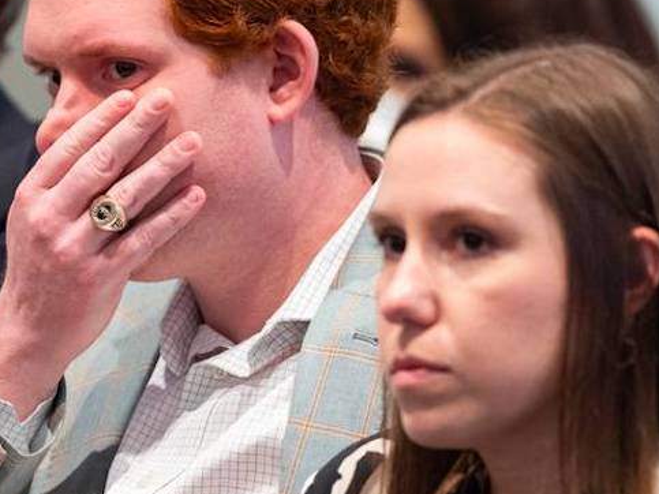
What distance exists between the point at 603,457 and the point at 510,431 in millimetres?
85

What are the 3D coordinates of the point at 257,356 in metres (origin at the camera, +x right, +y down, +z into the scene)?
(-0.07, 0.11, 4.91)

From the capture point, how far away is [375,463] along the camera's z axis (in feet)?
14.4

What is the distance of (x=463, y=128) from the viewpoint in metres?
4.06

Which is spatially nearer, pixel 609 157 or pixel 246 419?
pixel 609 157

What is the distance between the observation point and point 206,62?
16.0ft

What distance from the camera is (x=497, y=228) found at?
13.0 feet

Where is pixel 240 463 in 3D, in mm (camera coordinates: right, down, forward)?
(-86, 209, 4783)

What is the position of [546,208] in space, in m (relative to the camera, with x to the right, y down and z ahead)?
(0.17, -0.03, 3.98)

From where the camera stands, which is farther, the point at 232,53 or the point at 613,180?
the point at 232,53

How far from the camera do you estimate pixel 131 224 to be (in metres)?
4.90

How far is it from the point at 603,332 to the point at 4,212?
2223mm

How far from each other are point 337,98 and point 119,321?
41 cm

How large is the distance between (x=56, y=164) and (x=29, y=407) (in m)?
0.32

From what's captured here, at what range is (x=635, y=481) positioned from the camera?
3.95m

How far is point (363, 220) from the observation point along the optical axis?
5.07 m

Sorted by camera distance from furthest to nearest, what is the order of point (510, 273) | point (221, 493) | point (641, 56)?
point (641, 56)
point (221, 493)
point (510, 273)

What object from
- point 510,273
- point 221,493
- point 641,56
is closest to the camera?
point 510,273

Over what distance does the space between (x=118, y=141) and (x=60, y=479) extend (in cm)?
49

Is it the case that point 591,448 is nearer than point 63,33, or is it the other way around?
point 591,448

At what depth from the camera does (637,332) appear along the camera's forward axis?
4071 mm

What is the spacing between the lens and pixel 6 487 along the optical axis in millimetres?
5036

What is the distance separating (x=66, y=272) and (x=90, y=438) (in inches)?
11.5
